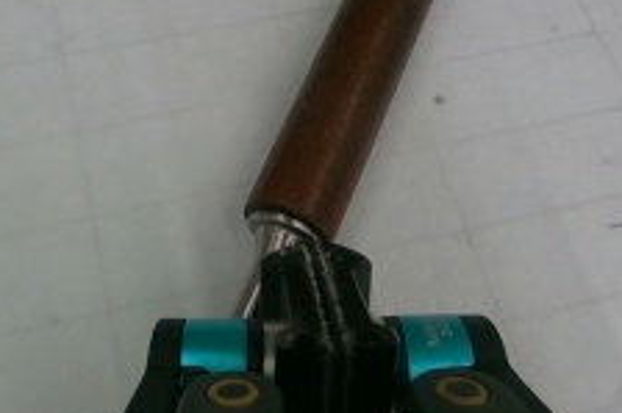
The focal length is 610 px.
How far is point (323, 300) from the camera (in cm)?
8.1
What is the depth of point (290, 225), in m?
0.094
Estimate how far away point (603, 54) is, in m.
0.135
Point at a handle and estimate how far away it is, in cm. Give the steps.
Position in the image: (354, 78)
Edge pixels: (315, 62), (392, 94)
Size in the image = sqrt((392 - 315)^2 + (94 - 62)^2) = 83 px
Real size ≈ 1.4 cm
Depth = focal length * real size / size in the image = 610 * 1.4 / 83 = 10.3 cm
